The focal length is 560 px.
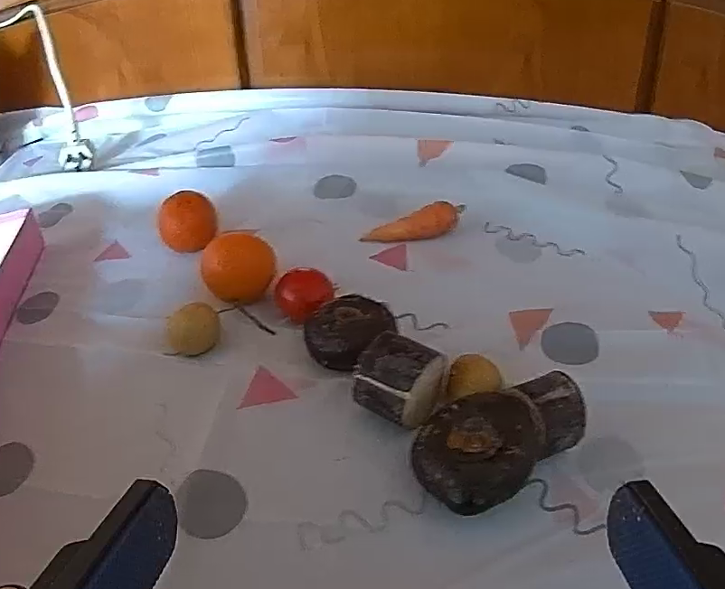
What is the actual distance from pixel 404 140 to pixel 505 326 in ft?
0.562

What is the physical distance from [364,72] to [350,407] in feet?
1.188

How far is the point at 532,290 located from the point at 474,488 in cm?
15.2

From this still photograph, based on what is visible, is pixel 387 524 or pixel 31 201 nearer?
pixel 387 524

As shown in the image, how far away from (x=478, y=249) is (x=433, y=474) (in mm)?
179

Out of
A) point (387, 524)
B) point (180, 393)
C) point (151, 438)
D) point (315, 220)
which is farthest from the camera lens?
point (315, 220)

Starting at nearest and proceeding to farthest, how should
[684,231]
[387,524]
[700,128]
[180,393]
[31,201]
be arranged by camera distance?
[387,524] → [180,393] → [684,231] → [31,201] → [700,128]

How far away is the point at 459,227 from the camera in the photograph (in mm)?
357

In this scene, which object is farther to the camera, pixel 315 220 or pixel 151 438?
pixel 315 220

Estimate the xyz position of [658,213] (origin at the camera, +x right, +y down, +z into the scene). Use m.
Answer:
(0.210, -0.060, 0.353)

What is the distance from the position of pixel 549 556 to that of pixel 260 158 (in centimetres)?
33.0

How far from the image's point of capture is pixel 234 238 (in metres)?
0.286

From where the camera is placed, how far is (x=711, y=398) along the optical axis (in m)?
0.229

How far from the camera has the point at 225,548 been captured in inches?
7.20

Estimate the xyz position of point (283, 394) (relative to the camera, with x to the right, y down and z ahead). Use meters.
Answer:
(-0.036, 0.045, 0.245)

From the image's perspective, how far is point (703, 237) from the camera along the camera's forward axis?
29.4 centimetres

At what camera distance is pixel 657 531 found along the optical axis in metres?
0.082

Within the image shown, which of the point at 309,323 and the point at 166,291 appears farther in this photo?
the point at 166,291

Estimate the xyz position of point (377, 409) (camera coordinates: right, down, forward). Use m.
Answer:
(0.006, 0.047, 0.224)

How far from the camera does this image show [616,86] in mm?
460

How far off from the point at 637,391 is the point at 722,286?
0.115 m

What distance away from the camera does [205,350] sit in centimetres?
26.6

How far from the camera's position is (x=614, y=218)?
1.077 ft
